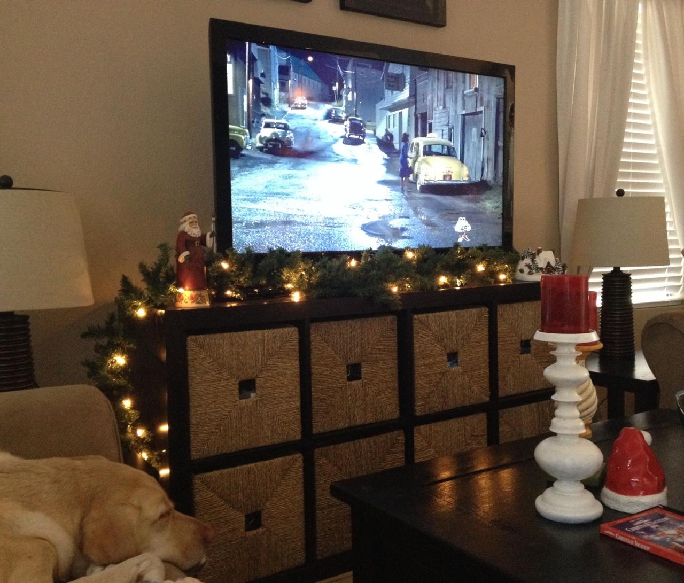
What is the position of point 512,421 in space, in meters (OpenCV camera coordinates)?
(0.65, 0.50, 2.43)

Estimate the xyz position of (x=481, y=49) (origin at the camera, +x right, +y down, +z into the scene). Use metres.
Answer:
(0.66, -1.15, 3.01)

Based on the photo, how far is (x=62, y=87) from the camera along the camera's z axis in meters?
2.09

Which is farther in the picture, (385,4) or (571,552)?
(385,4)

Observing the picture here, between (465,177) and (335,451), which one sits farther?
(465,177)

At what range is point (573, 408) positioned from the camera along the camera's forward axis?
1.09 m

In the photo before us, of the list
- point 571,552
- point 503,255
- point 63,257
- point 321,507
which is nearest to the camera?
point 571,552

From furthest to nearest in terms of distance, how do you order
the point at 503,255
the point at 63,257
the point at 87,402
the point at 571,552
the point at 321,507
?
1. the point at 503,255
2. the point at 321,507
3. the point at 63,257
4. the point at 87,402
5. the point at 571,552

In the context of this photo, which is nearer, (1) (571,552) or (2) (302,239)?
(1) (571,552)

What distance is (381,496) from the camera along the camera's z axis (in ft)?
4.13

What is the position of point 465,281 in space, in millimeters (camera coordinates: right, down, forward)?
(478, -37, 2457)

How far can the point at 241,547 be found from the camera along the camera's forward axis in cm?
183

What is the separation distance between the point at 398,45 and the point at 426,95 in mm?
420

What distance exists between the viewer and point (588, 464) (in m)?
1.07

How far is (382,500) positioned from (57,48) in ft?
5.86

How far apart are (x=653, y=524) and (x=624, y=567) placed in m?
0.15

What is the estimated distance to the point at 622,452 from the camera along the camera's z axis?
1.13 metres

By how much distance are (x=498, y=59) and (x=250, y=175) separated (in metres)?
1.61

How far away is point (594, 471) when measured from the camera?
1.08m

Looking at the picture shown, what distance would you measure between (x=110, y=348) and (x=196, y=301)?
34 cm

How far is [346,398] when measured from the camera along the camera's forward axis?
2.05 metres

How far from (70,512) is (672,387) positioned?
1979 mm

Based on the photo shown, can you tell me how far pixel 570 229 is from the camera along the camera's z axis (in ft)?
10.4
